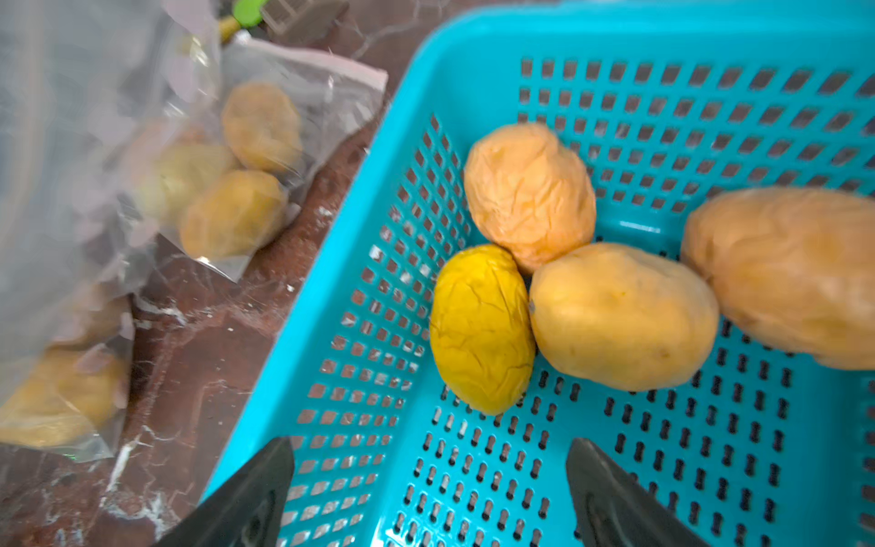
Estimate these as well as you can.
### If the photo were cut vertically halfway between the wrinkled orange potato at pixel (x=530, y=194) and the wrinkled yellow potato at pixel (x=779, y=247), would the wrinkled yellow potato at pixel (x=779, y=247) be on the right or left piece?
Right.

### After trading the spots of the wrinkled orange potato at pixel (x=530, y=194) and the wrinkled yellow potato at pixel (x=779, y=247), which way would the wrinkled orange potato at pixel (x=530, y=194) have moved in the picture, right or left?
Right.

